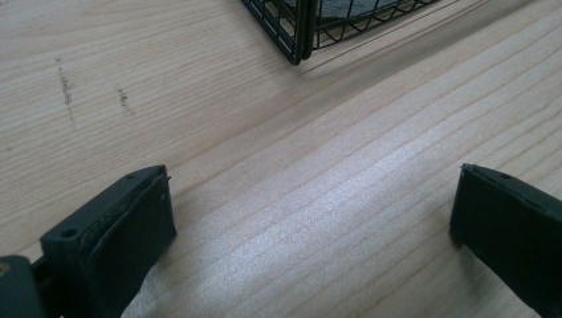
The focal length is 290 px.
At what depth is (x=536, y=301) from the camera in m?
0.064

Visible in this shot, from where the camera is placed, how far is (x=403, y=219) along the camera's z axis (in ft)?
0.321

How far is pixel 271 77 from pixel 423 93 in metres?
0.066

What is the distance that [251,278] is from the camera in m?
0.089

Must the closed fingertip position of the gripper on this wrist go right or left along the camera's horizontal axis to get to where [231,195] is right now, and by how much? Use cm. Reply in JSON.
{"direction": "left", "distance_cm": 2.8}

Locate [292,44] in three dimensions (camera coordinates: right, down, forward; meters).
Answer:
(0.005, -0.048, 0.120)

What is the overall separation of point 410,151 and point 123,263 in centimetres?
9.9

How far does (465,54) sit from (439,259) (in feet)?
0.315

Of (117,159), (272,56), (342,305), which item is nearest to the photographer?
(342,305)

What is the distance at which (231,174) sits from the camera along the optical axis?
0.105m

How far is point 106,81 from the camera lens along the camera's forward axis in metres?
0.124

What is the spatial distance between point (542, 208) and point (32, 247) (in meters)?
0.142

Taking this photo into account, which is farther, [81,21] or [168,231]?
[81,21]

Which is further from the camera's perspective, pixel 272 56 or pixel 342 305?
pixel 272 56

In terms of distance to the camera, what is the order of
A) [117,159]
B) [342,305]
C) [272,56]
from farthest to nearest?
1. [272,56]
2. [117,159]
3. [342,305]

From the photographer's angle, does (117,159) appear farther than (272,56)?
No

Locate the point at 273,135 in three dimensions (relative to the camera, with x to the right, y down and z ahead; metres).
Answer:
(-0.002, -0.009, 0.112)

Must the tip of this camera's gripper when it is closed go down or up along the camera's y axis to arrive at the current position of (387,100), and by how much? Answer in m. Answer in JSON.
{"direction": "up", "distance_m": 0.031}

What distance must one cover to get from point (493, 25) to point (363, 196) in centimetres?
11.6

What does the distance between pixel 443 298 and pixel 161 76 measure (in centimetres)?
13.5

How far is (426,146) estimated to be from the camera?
0.110 metres

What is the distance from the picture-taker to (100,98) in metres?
0.120

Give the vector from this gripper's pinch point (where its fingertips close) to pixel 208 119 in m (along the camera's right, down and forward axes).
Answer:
(-0.039, -0.022, 0.003)

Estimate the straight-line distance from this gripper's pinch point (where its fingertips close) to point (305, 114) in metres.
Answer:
0.025

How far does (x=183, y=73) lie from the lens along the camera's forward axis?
0.127 metres

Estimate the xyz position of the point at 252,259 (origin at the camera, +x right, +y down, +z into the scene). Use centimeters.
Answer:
(-0.9, 3.2, 9.2)

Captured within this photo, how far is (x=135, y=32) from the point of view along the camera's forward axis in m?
0.138
